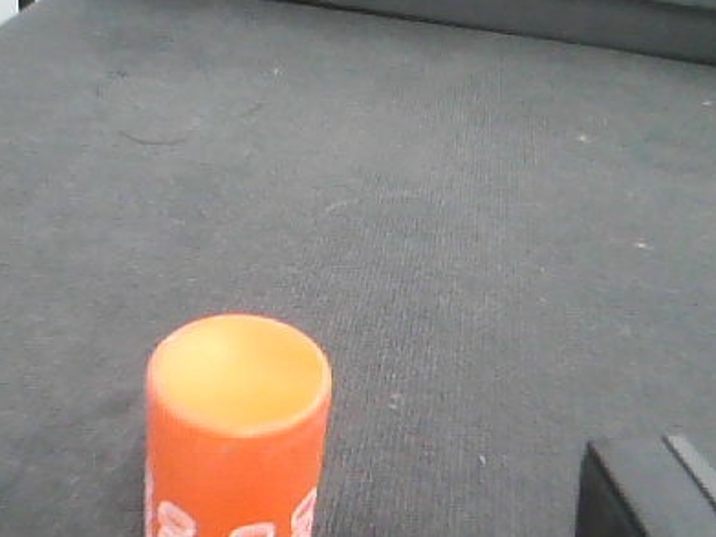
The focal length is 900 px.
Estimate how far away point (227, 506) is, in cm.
21.2
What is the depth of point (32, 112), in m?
0.525
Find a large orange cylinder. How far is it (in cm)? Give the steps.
Position in the image: (237, 385)
Opposite edges: (147, 483), (315, 486)
Apparent size = √((315 − 147)² + (486 − 483)²) = 168 px
Physical size ≈ 4.2 cm
Depth = focal length × physical size / apparent size = 900 × 4.2 / 168 = 22.5 cm
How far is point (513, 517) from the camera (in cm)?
29.2
